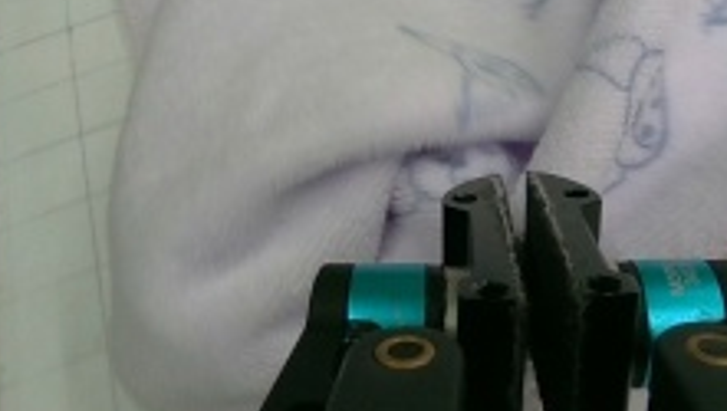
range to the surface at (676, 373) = 6.4 centimeters
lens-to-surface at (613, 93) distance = 13.2 centimeters
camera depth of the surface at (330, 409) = 6.3 centimeters
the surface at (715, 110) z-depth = 13.5 centimeters
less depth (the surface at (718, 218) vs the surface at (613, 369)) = the surface at (613, 369)
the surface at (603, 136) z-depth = 12.9 centimeters
